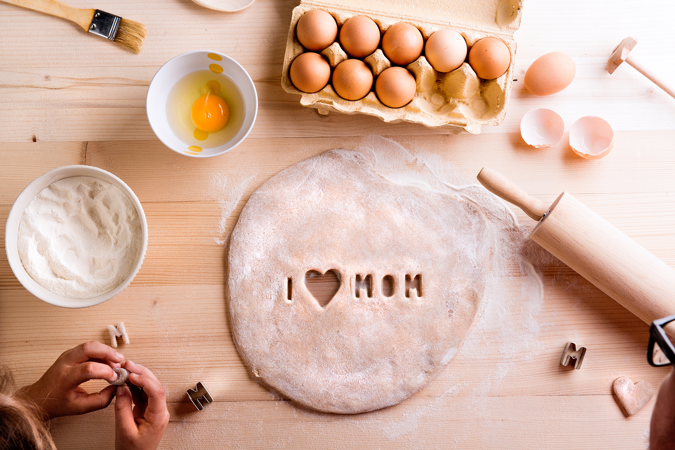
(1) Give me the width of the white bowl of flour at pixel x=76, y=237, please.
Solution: 147 mm
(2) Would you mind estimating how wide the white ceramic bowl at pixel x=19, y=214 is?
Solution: 140 mm
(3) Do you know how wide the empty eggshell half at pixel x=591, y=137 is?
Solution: 49 mm
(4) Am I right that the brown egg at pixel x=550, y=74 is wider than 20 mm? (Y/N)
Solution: Y
